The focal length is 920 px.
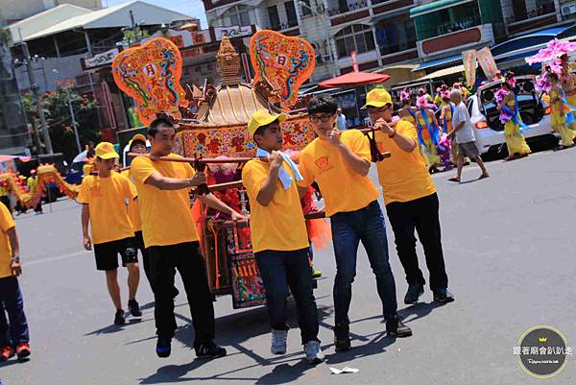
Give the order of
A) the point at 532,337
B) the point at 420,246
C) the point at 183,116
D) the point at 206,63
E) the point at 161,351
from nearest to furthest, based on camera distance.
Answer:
the point at 532,337, the point at 161,351, the point at 183,116, the point at 420,246, the point at 206,63

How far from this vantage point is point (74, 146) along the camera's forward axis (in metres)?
63.6

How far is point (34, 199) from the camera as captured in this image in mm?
18922

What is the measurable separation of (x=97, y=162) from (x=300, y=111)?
2.36 m

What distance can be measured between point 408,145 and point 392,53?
45.3 metres

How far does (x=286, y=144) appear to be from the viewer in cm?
893

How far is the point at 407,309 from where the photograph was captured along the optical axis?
301 inches

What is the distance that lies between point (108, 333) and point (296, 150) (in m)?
2.64

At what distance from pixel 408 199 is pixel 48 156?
4199 centimetres

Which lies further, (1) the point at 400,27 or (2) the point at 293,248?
(1) the point at 400,27

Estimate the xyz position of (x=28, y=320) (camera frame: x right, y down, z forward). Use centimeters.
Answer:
(-303, 149, 1075)

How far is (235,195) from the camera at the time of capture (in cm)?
845

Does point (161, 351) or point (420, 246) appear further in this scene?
point (420, 246)

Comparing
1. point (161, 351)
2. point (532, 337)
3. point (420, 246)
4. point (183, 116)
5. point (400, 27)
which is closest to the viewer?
point (532, 337)

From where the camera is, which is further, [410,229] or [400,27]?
[400,27]

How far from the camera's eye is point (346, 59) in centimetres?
5394

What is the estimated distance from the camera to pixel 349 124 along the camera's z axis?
129 ft

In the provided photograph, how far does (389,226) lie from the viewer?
512 inches

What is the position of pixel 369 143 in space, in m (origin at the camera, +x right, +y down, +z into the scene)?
(0.61, -0.37, 6.95)

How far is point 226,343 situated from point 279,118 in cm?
227

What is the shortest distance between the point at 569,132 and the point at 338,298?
12305mm

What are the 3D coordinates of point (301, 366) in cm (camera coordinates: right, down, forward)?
(10, 122, 646)

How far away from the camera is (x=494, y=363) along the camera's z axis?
559 centimetres
